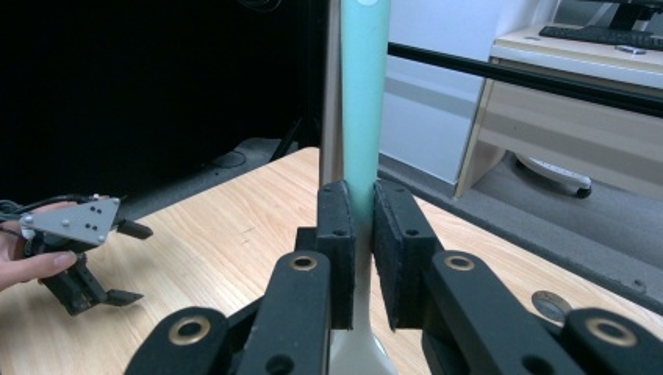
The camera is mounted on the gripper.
Between the point at 216,202 and the teal handle at 363,94, the greater distance from the camera belongs to the point at 216,202.
The range from the camera to the point at 566,302 is 451 millimeters.
The point at 141,208 sits 1448 millimeters from the camera.
The point at 99,136 appears at a camera distance of 1259 millimeters.
The 3D distance between the point at 427,53 and the teal handle at 363,94 comes to 1219 millimeters.
Of the point at 624,116 and the point at 548,155, the one in front from the camera's view is the point at 624,116.
The camera is separated from the point at 427,53 by 1175 millimeters.
